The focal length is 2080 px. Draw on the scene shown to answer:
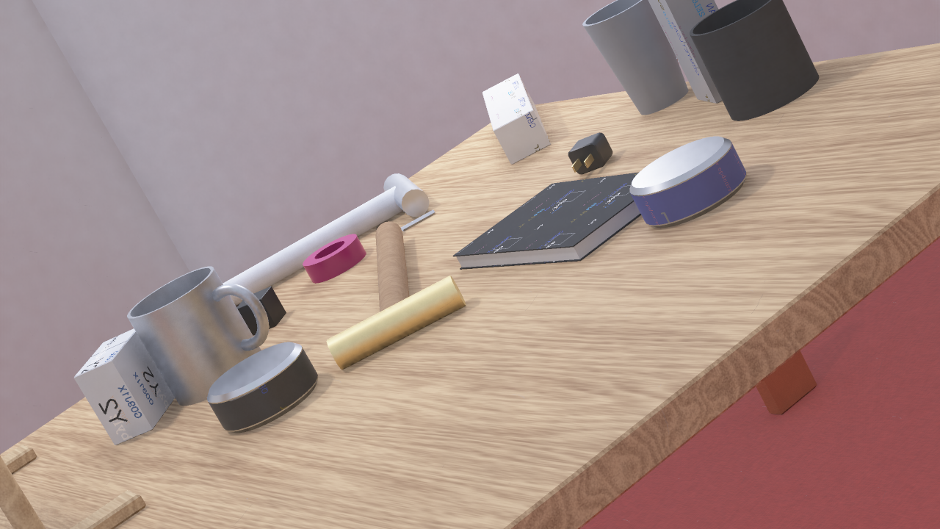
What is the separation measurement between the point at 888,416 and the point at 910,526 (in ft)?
1.26

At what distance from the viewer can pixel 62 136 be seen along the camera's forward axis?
18.370ft

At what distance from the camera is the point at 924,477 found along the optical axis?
9.915 ft

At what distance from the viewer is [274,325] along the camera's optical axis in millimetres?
1871

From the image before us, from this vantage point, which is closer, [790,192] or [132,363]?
[790,192]

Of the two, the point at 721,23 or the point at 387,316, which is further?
the point at 721,23

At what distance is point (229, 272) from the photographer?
5857 mm

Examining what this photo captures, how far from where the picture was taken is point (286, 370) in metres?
1.60

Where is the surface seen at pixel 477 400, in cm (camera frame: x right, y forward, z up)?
(0.5, 141.2, -9.2)

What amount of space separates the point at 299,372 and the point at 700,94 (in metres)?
0.47

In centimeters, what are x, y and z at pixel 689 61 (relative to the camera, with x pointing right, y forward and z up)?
(19.2, 182.2, 17.8)

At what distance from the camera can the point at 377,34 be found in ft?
17.72

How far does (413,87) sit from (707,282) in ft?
13.36

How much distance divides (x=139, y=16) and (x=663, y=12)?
12.968 feet

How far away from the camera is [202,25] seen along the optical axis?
5549mm

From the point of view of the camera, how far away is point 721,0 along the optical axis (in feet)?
16.64

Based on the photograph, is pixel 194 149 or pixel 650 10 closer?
pixel 650 10
